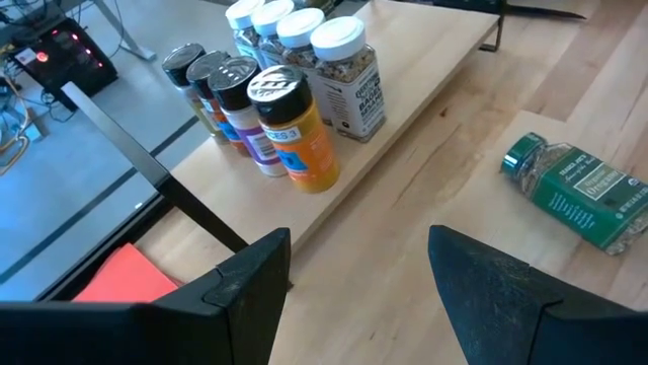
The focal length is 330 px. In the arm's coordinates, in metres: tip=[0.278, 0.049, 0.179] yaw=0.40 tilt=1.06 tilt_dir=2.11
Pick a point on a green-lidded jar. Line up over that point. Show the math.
Green-lidded jar: at (590, 196)
Going straight down, the gripper lands at: (399, 362)
Gap right in the picture ≈ 0.157 m
Gap up in the picture ≈ 0.092 m
Picture right, in the arm's axes = (cos(yaw), sin(yaw)) = (cos(0.40), sin(0.40)) = (0.921, 0.389)
Picture up, in the arm's axes = (-sin(yaw), cos(yaw)) = (-0.389, 0.921)
Move = gap right × picture right + gap up × picture up = 0.157 × (0.921, 0.389) + 0.092 × (-0.389, 0.921) = (0.109, 0.146) m
Target = tip + move = (0.278, 0.049) + (0.109, 0.146) = (0.387, 0.195) m
Length of the move = √(0.109² + 0.146²) = 0.182 m
Lined up to begin with (within 0.02 m)? 0.182 ≥ 0.02, so no
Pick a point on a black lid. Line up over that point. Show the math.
Black lid: at (279, 95)
Going straight down, the gripper lands at: (399, 362)
Gap right in the picture ≈ -0.050 m
Gap up in the picture ≈ 0.136 m
Picture right, in the arm's axes = (cos(yaw), sin(yaw)) = (cos(0.40), sin(0.40)) = (0.921, 0.389)
Picture up, in the arm's axes = (-sin(yaw), cos(yaw)) = (-0.389, 0.921)
Move = gap right × picture right + gap up × picture up = -0.050 × (0.921, 0.389) + 0.136 × (-0.389, 0.921) = (-0.099, 0.106) m
Target = tip + move = (0.278, 0.049) + (-0.099, 0.106) = (0.179, 0.155) m
Length of the move = √((-0.099)² + 0.106²) = 0.145 m
Lined up to begin with (within 0.02 m)? 0.145 ≥ 0.02, so no
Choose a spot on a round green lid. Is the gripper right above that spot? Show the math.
Round green lid: at (532, 141)
Going straight down, the gripper lands at: (399, 362)
Gap right in the picture ≈ 0.141 m
Gap up in the picture ≈ 0.156 m
Picture right, in the arm's axes = (cos(yaw), sin(yaw)) = (cos(0.40), sin(0.40)) = (0.921, 0.389)
Picture up, in the arm's axes = (-sin(yaw), cos(yaw)) = (-0.389, 0.921)
Move = gap right × picture right + gap up × picture up = 0.141 × (0.921, 0.389) + 0.156 × (-0.389, 0.921) = (0.069, 0.199) m
Target = tip + move = (0.278, 0.049) + (0.069, 0.199) = (0.347, 0.248) m
Length of the move = √(0.069² + 0.199²) = 0.211 m
Lined up (within 0.02 m)? 0.211 ≥ 0.02, so no
